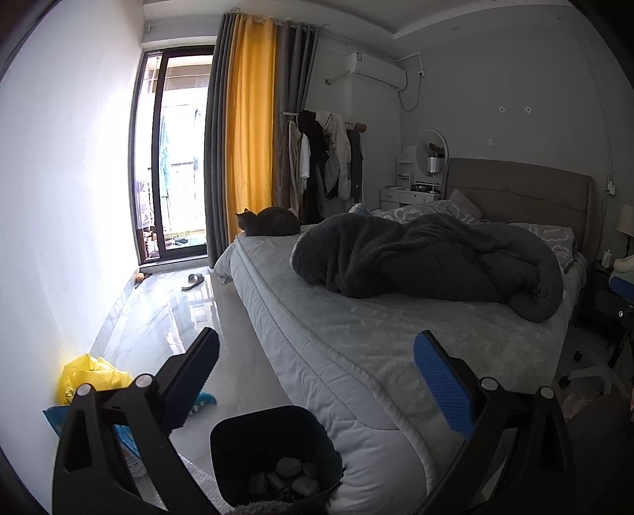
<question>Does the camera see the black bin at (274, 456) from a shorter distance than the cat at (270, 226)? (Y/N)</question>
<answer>Y</answer>
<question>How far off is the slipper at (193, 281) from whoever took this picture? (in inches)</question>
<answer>67.6 inches</answer>
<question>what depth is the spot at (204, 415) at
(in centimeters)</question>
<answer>66.3 centimeters</answer>
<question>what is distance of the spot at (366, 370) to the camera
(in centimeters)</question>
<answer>34.9 centimeters</answer>
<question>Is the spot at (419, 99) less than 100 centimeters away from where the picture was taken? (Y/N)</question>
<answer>N</answer>
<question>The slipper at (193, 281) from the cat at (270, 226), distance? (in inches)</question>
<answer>35.7 inches</answer>
